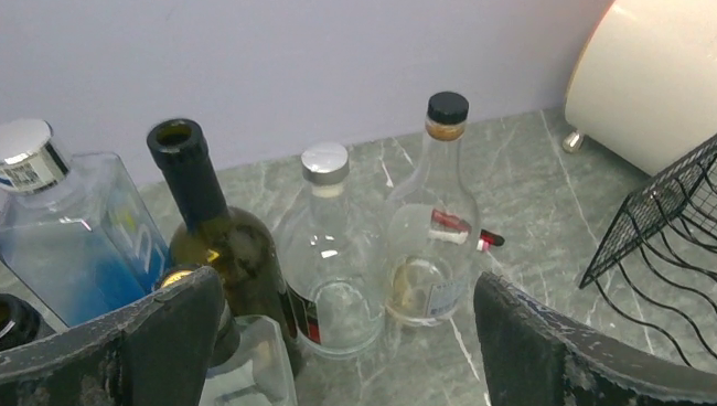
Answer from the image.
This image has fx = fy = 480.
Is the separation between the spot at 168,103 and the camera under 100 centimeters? yes
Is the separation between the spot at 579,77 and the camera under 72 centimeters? yes
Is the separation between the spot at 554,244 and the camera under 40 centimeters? no
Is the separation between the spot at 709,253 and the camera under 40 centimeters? no
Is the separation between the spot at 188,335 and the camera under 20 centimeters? yes
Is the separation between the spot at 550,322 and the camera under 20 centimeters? yes
